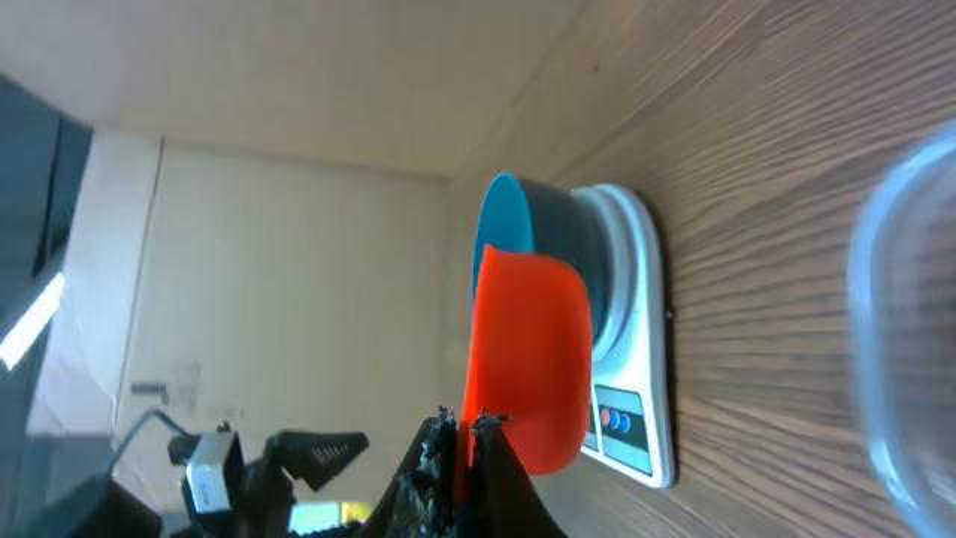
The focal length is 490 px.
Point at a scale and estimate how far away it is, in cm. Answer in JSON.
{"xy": [629, 431], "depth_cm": 34.0}
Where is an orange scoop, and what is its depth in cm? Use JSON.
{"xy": [529, 360], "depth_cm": 11.7}
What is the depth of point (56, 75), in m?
0.68
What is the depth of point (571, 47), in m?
0.52
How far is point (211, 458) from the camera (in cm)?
33.9
